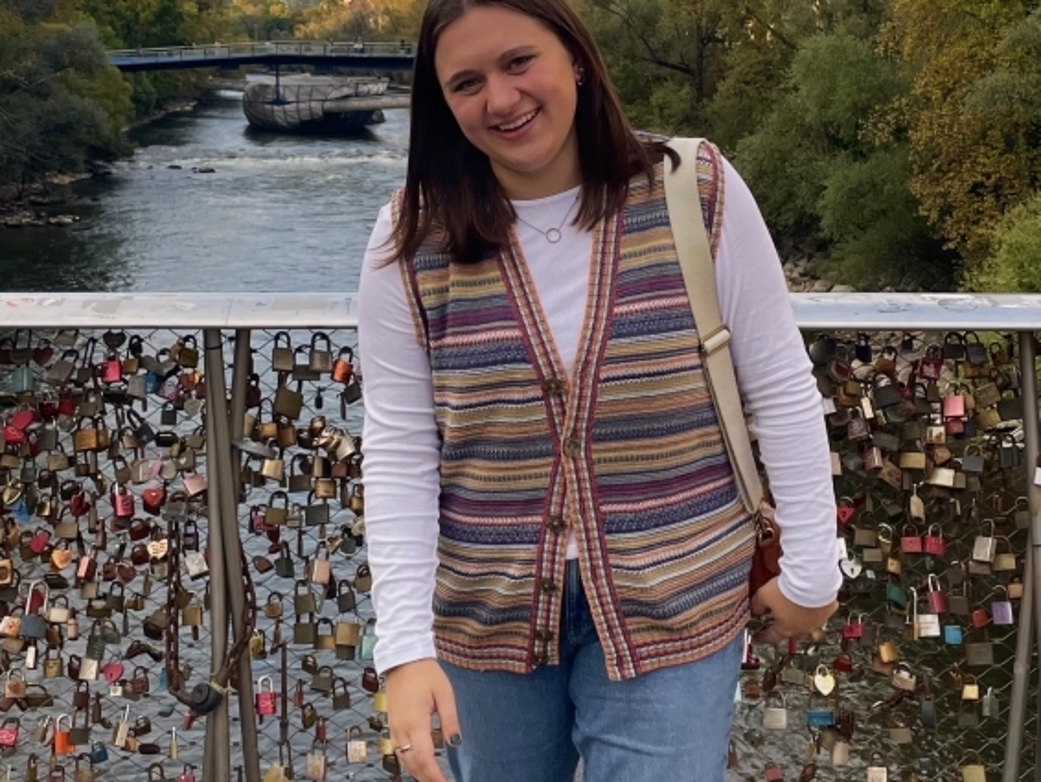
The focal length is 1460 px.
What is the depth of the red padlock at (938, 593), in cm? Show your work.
Edges: (933, 574), (939, 614)
Physical size: about 7.2 cm
Apparent size = sqrt((939 - 933)^2 + (614 - 574)^2) = 40 px
Distance from the camera = focal length * physical size / apparent size = 1460 * 7.2 / 40 = 262.8 cm
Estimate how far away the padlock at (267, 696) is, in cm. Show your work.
Edges: (265, 675), (266, 717)
Physical size: about 7.4 cm
Apparent size = sqrt((266 - 265)^2 + (717 - 675)^2) = 42 px
Distance from the camera = focal length * physical size / apparent size = 1460 * 7.4 / 42 = 257.2 cm
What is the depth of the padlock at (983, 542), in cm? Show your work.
Edges: (990, 521), (981, 563)
Physical size: about 7.4 cm
Apparent size = sqrt((990 - 981)^2 + (563 - 521)^2) = 43 px
Distance from the camera = focal length * physical size / apparent size = 1460 * 7.4 / 43 = 251.3 cm
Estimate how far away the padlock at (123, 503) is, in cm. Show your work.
Edges: (123, 485), (123, 521)
Physical size: about 6.1 cm
Apparent size = 521 - 485 = 36 px
Distance from the camera = focal length * physical size / apparent size = 1460 * 6.1 / 36 = 247.4 cm
